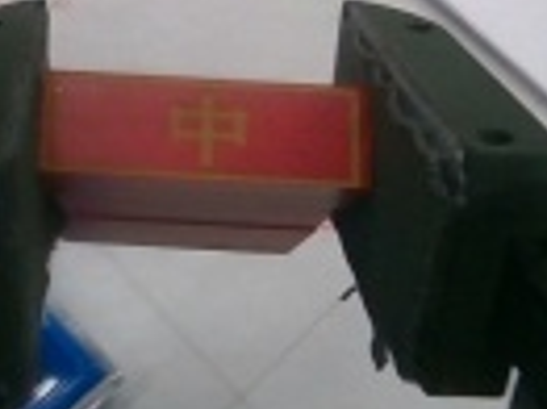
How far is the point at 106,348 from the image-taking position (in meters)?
0.18

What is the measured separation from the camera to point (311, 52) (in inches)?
8.35

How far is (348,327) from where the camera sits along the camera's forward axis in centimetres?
19.4

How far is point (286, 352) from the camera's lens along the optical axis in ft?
0.62

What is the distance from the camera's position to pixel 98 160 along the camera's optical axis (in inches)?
3.22

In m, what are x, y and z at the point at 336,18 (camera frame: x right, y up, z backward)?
(0.014, 0.044, -0.216)

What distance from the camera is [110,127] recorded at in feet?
0.27

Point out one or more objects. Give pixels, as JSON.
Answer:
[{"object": "small red block", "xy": [198, 139]}]

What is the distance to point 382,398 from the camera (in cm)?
19.0

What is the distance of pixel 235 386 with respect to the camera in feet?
0.61
